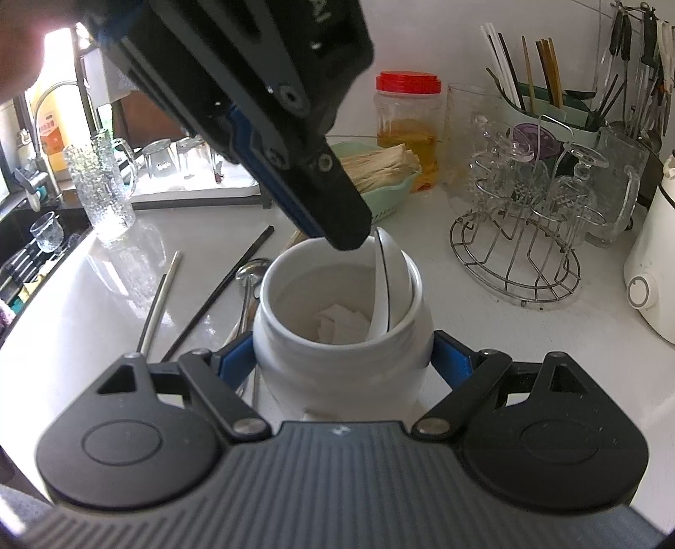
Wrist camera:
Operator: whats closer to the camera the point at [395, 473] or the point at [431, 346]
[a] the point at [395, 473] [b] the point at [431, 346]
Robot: [a] the point at [395, 473]
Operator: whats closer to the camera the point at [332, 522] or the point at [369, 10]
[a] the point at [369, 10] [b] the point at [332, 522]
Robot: [b] the point at [332, 522]
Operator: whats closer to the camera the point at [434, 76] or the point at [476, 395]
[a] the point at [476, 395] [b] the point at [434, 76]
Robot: [a] the point at [476, 395]
